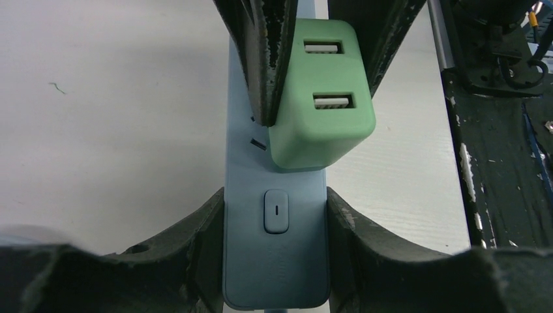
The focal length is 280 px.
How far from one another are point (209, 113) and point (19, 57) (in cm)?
15.7

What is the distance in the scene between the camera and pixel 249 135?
0.128 metres

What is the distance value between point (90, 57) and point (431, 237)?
289mm

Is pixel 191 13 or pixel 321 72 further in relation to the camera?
pixel 191 13

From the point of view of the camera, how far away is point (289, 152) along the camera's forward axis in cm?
9.1

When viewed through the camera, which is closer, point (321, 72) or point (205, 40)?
point (321, 72)

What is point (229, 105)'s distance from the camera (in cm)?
13.3

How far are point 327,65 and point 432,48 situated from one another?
0.236 meters

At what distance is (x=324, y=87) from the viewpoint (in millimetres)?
79

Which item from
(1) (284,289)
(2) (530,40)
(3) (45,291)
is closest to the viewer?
(3) (45,291)

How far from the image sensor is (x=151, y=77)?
0.222 m

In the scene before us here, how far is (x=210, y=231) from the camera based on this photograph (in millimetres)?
94

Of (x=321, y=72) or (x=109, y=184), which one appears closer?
(x=321, y=72)

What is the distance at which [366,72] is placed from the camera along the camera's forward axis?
0.289ft

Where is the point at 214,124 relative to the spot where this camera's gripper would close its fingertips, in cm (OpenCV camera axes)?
(-4.7, -4.3, 6.0)

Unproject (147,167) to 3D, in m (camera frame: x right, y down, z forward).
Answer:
(-0.091, 0.007, 0.191)

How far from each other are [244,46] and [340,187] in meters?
0.133

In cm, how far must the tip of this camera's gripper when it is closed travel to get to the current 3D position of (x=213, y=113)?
9.6

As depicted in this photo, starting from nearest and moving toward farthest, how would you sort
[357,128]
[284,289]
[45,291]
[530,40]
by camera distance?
[45,291] < [357,128] < [284,289] < [530,40]

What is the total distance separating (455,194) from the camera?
7.98 inches

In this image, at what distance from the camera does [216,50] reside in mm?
239

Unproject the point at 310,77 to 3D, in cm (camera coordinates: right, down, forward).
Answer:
(0.8, -2.3, 8.0)

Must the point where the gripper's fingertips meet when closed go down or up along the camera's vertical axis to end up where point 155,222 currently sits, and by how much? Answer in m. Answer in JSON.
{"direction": "down", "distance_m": 0.022}

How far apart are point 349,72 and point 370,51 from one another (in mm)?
10

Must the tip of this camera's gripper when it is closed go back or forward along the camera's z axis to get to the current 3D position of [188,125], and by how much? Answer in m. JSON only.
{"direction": "forward", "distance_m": 0.057}

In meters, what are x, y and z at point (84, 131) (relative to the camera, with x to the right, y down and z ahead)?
(-0.139, -0.019, 0.198)

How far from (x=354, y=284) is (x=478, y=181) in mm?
181
